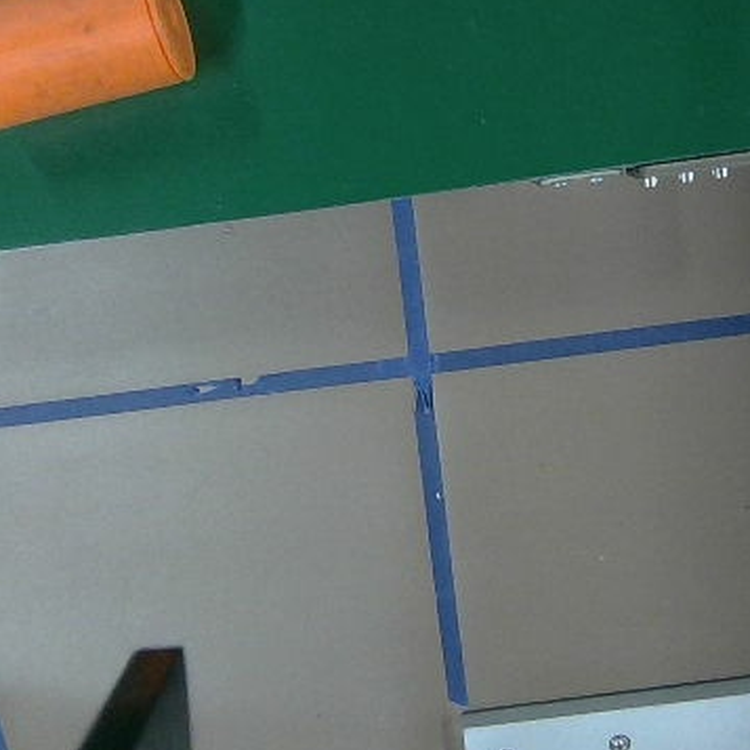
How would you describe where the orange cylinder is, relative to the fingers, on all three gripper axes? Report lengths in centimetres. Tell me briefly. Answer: 13.7 cm to the left, 13.1 cm up and 20.6 cm forward, relative to the hand.
